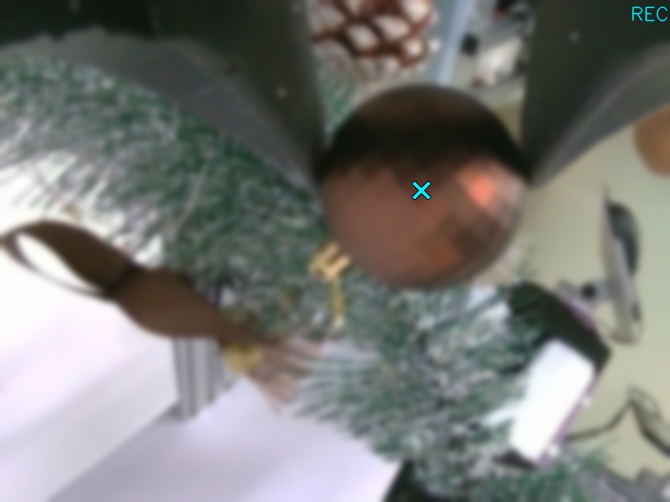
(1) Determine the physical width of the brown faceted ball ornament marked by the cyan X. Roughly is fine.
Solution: Roughly 2 inches.
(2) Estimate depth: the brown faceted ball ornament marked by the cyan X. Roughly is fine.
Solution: 5 inches.
